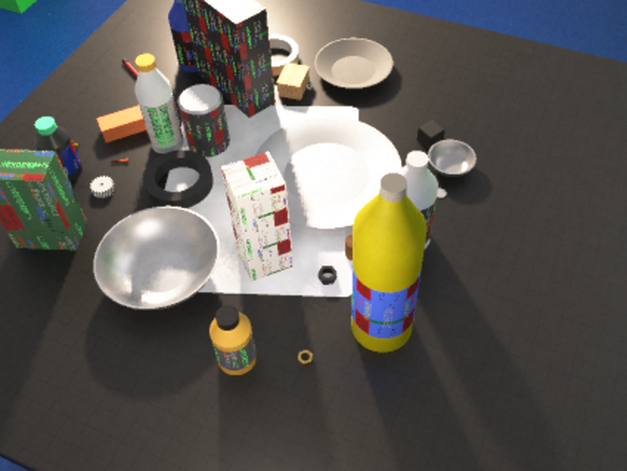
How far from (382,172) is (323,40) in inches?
15.37

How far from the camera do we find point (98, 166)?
122.3 centimetres

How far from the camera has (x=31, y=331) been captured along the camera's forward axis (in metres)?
1.028

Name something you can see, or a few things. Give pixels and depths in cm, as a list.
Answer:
- bowl [157,257]: 109.4 cm
- box [229,40]: 116.8 cm
- block [121,124]: 124.2 cm
- bottle [387,266]: 81.9 cm

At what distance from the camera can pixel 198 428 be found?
3.055ft

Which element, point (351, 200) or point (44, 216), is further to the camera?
point (351, 200)

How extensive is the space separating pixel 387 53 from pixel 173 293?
2.097 ft

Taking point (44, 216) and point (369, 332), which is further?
point (44, 216)

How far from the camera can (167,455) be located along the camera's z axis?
0.912 m

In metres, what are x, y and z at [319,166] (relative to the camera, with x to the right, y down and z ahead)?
(0.010, -0.121, 1.199)

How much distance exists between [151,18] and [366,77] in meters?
0.498

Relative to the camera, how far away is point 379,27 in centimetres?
143.7

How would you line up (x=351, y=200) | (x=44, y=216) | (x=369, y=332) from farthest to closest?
(x=351, y=200) > (x=44, y=216) > (x=369, y=332)

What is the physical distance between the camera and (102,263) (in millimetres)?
1052

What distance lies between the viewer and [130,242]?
3.591 ft

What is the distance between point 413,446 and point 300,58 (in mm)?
803

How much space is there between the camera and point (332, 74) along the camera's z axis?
134.4cm

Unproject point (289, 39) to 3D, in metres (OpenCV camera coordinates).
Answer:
(-0.048, -0.395, 1.384)
